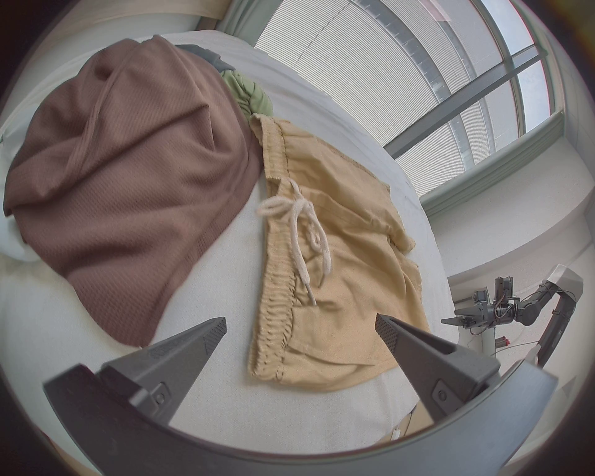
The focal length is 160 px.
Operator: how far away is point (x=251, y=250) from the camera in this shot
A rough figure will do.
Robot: I'd say 15 cm.
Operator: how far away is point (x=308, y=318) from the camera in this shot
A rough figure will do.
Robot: I'd say 14 cm.
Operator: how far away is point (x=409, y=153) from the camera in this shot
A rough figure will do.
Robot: I'd say 115 cm.
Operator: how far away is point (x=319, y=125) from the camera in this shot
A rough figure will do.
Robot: I'd say 38 cm.
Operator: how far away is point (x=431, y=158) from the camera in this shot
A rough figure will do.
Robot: I'd say 114 cm.
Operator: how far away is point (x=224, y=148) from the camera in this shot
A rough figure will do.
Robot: I'd say 14 cm.
